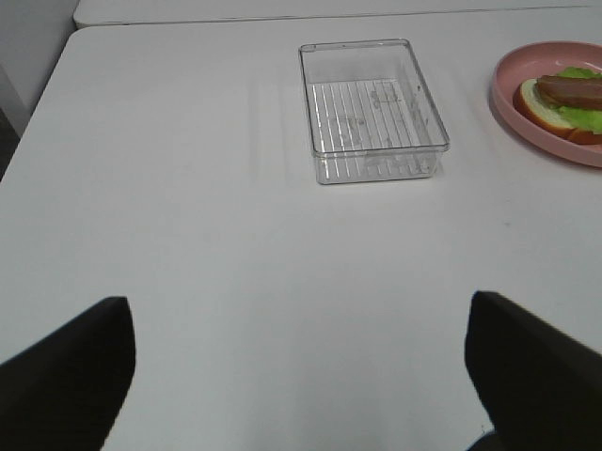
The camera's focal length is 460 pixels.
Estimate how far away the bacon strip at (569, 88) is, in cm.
52.8
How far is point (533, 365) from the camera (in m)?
0.092
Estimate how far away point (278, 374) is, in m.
0.353
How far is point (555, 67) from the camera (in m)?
0.590
